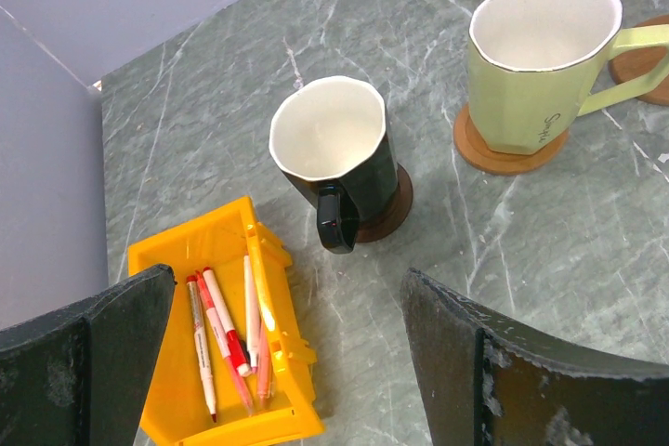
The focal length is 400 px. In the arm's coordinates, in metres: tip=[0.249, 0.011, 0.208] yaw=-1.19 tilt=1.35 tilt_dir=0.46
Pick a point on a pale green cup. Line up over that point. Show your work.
Pale green cup: pixel (544, 42)
Spot straight below the gripper: (379, 350)
Offset right in the picture ≈ 0.142 m
Offset up in the picture ≈ 0.177 m
Picture right, in the arm's axes = (cos(yaw), sin(yaw)) = (cos(-1.19), sin(-1.19)) = (0.372, -0.928)
Picture up, in the arm's axes = (-sin(yaw), cos(yaw)) = (0.928, 0.372)
Move = offset right × picture right + offset up × picture up = 0.142 × (0.372, -0.928) + 0.177 × (0.928, 0.372) = (0.217, -0.066) m
Goal = tip + move = (0.249, 0.011) + (0.217, -0.066) = (0.466, -0.055) m
Length of the move = √(0.217² + (-0.066)²) = 0.227 m
Lined up already (within 0.02 m)? 0.227 ≥ 0.02, so no
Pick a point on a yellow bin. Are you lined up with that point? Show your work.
Yellow bin: pixel (213, 241)
Spot straight below the gripper: (379, 350)
Offset right in the picture ≈ -0.130 m
Offset up in the picture ≈ 0.092 m
Picture right, in the arm's axes = (cos(yaw), sin(yaw)) = (cos(-1.19), sin(-1.19)) = (0.372, -0.928)
Picture up, in the arm's axes = (-sin(yaw), cos(yaw)) = (0.928, 0.372)
Move = offset right × picture right + offset up × picture up = -0.130 × (0.372, -0.928) + 0.092 × (0.928, 0.372) = (0.037, 0.155) m
Goal = tip + move = (0.249, 0.011) + (0.037, 0.155) = (0.286, 0.166) m
Length of the move = √(0.037² + 0.155²) = 0.159 m
Lined up (within 0.02 m)? 0.159 ≥ 0.02, so no
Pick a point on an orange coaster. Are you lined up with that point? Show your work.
Orange coaster: pixel (491, 162)
Spot straight below the gripper: (379, 350)
Offset right in the picture ≈ 0.108 m
Offset up in the picture ≈ 0.147 m
Picture right, in the arm's axes = (cos(yaw), sin(yaw)) = (cos(-1.19), sin(-1.19)) = (0.372, -0.928)
Picture up, in the arm's axes = (-sin(yaw), cos(yaw)) = (0.928, 0.372)
Move = offset right × picture right + offset up × picture up = 0.108 × (0.372, -0.928) + 0.147 × (0.928, 0.372) = (0.177, -0.046) m
Goal = tip + move = (0.249, 0.011) + (0.177, -0.046) = (0.426, -0.035) m
Length of the move = √(0.177² + (-0.046)²) = 0.183 m
Lined up (within 0.02 m)? 0.183 ≥ 0.02, so no
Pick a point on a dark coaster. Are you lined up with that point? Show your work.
Dark coaster: pixel (376, 228)
Spot straight below the gripper: (379, 350)
Offset right in the picture ≈ 0.007 m
Offset up in the picture ≈ 0.099 m
Picture right, in the arm's axes = (cos(yaw), sin(yaw)) = (cos(-1.19), sin(-1.19)) = (0.372, -0.928)
Picture up, in the arm's axes = (-sin(yaw), cos(yaw)) = (0.928, 0.372)
Move = offset right × picture right + offset up × picture up = 0.007 × (0.372, -0.928) + 0.099 × (0.928, 0.372) = (0.094, 0.030) m
Goal = tip + move = (0.249, 0.011) + (0.094, 0.030) = (0.343, 0.041) m
Length of the move = √(0.094² + 0.030²) = 0.099 m
Lined up (within 0.02 m)? 0.099 ≥ 0.02, so no
